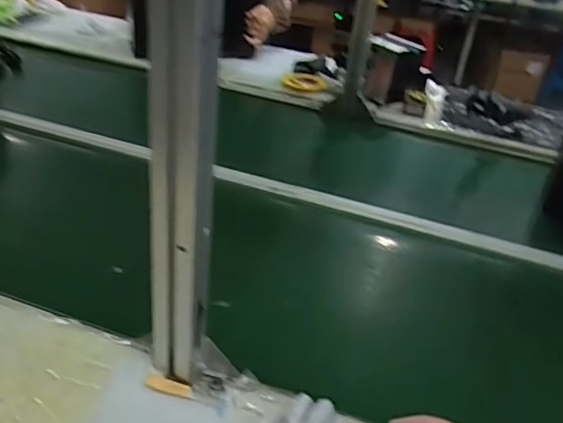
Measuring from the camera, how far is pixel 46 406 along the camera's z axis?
513 mm

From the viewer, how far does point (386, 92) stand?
133.8cm

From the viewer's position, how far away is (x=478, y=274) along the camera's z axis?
2.503 feet

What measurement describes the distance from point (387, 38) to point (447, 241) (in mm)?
721

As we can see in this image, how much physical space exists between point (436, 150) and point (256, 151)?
0.514 meters

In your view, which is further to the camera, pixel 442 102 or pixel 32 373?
pixel 442 102

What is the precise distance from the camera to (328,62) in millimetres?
1483

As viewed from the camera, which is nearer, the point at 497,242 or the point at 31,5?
the point at 497,242

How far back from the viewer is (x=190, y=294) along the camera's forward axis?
0.489 metres

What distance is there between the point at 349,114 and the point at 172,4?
90.7 cm

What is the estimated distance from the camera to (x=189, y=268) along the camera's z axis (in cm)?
47.4

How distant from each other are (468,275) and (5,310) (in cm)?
61.7

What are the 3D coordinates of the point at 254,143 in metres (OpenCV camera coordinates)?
(-0.078, -0.191, 1.486)

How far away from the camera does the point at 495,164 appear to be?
1.148 metres

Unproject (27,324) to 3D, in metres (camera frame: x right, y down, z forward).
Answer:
(-0.289, 0.128, 0.599)

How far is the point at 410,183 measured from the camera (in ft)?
4.036

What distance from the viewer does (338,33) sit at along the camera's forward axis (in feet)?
4.387

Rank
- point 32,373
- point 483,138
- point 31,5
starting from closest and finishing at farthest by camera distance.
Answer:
point 32,373 < point 483,138 < point 31,5

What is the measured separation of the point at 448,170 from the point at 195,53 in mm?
936

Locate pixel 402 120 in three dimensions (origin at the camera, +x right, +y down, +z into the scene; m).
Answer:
(0.296, -0.223, 1.290)

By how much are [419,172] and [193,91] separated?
36.07 inches

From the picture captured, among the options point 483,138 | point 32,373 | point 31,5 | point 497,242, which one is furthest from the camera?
point 31,5

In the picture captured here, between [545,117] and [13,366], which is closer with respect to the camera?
[13,366]
